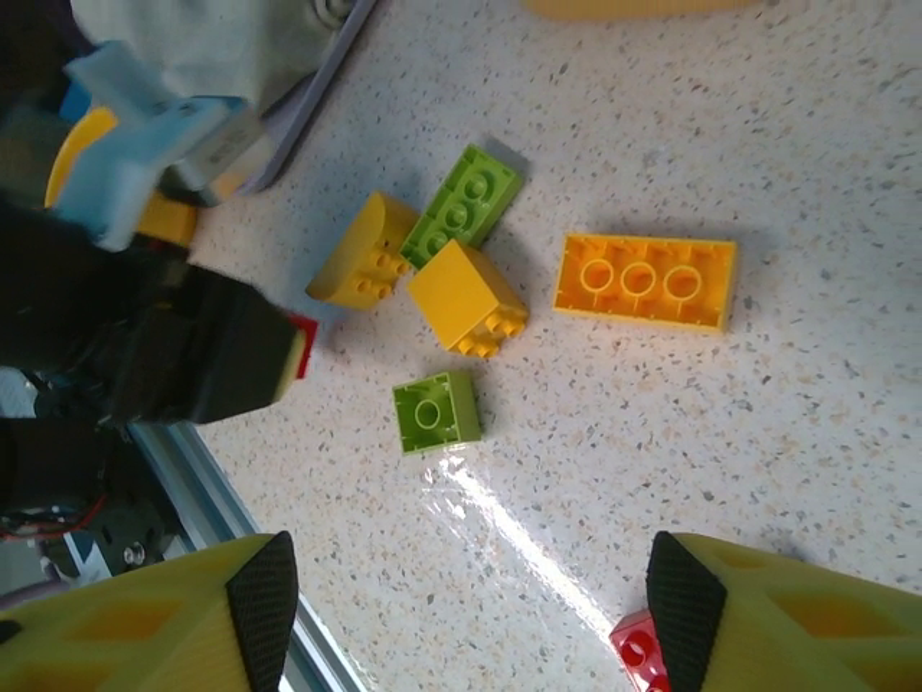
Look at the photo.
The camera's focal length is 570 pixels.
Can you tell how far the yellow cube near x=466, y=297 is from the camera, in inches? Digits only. 9.3
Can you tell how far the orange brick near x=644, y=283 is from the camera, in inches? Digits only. 8.4
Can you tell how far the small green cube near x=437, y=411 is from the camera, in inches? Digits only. 10.1
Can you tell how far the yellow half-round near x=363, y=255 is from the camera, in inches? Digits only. 10.5
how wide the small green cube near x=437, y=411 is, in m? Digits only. 0.037
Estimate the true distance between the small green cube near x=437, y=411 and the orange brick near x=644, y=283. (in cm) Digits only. 10.6
